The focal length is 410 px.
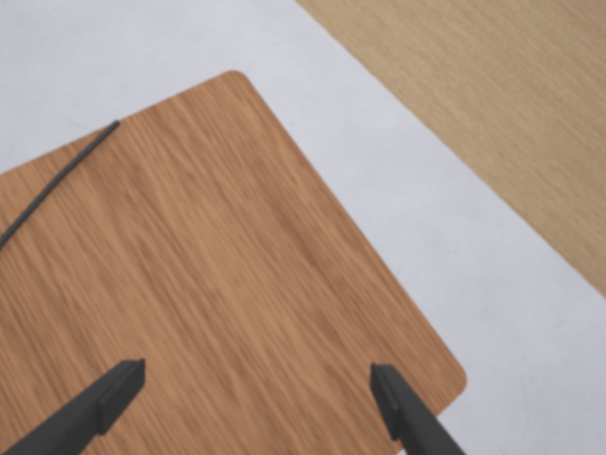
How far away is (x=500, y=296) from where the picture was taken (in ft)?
1.150

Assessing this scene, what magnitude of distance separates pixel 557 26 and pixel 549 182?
2.388ft

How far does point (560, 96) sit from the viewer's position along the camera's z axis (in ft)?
5.075

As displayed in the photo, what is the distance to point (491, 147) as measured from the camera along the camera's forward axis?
1414 millimetres

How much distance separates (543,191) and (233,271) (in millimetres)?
1390

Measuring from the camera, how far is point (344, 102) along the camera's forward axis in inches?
15.01

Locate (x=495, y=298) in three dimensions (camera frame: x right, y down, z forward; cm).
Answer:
(16.0, 5.9, 34.9)

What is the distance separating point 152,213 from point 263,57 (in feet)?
0.589

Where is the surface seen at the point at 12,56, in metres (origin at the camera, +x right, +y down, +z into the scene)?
(-0.242, -0.142, 0.334)

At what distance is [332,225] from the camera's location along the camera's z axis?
0.341 meters

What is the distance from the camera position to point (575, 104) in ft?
5.082

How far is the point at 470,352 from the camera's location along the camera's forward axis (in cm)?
33.1

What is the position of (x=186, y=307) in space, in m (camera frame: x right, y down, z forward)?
(-0.085, 0.058, 0.301)

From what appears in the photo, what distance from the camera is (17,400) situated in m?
0.264

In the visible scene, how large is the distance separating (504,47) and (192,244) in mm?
1673

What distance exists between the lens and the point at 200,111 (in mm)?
350
